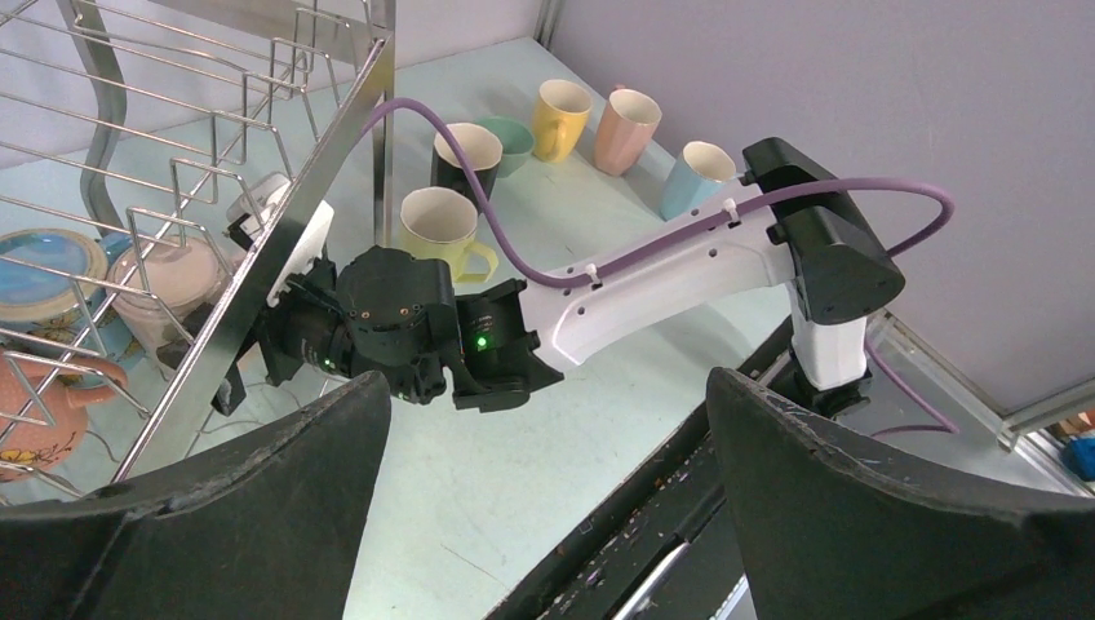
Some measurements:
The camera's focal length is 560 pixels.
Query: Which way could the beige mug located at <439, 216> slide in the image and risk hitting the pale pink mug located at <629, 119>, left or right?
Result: Right
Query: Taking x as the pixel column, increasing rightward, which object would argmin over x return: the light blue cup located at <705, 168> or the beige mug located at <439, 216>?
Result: The beige mug
